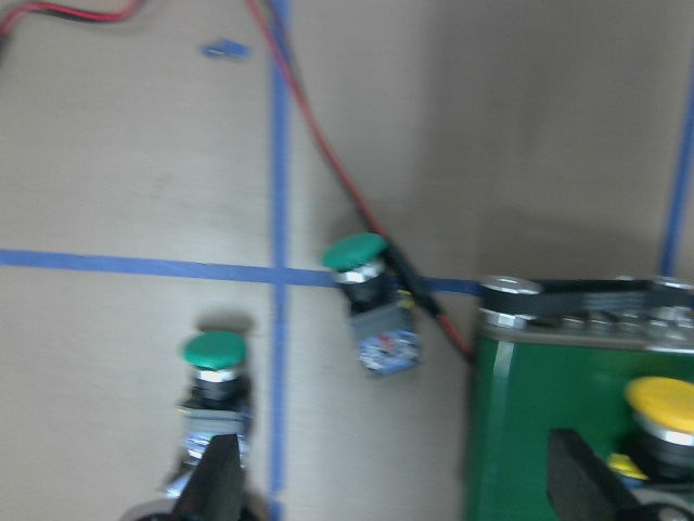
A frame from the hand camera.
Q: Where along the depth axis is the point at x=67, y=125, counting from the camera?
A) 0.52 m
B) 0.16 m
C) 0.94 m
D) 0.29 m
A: D
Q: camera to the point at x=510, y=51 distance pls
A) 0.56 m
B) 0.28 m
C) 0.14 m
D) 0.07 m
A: B
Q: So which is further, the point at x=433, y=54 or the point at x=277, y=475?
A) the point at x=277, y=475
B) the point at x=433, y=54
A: A
